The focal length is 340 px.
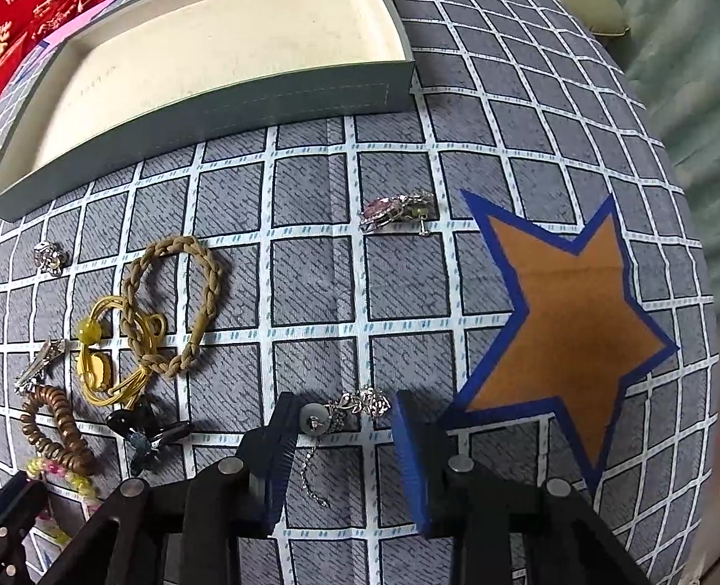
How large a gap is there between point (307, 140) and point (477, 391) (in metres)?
0.137

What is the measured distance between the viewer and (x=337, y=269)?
13.6 cm

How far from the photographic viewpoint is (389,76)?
130 millimetres

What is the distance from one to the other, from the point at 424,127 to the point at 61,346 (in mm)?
224

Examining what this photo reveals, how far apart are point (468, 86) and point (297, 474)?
0.220 meters

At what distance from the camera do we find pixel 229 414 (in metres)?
0.122

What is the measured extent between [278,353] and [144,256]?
0.076 metres

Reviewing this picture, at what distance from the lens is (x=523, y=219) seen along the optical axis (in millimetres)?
145

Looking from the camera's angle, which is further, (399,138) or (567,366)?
(399,138)

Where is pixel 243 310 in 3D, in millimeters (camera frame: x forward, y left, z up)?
(131, 48, -7)

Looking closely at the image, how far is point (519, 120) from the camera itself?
0.526ft

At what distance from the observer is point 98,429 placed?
11.7 centimetres

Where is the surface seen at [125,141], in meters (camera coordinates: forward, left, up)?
(0.129, 0.119, 0.082)

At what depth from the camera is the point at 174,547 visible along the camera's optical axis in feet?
0.346

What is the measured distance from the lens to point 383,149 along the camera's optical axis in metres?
0.150

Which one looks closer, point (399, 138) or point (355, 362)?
point (355, 362)

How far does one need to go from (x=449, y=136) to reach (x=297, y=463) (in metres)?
0.167

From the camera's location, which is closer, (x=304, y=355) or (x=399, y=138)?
(x=304, y=355)

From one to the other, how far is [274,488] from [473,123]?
0.603 ft

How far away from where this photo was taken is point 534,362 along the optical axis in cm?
13.0

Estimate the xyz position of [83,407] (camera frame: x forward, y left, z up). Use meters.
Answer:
(0.119, 0.139, -0.055)
